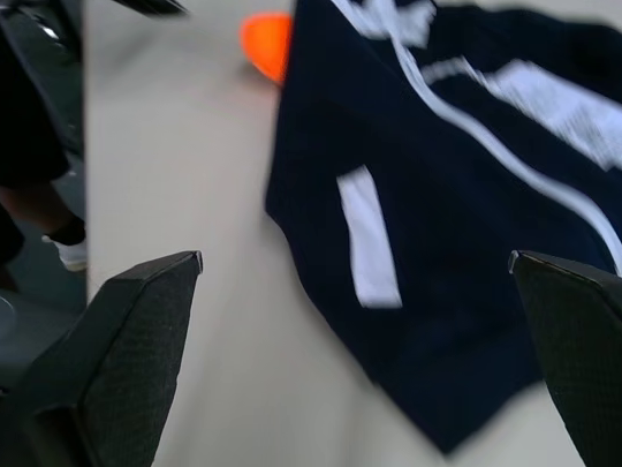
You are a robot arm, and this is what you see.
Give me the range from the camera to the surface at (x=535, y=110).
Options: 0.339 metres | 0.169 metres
0.339 metres
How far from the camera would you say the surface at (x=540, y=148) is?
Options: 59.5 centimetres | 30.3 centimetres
30.3 centimetres
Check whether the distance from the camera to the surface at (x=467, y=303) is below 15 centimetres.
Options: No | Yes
No
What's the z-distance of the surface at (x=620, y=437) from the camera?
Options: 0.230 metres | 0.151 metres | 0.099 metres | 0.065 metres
0.065 metres
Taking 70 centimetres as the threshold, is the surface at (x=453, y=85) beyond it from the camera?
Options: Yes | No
No
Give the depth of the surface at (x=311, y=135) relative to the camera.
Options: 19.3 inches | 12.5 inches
12.5 inches
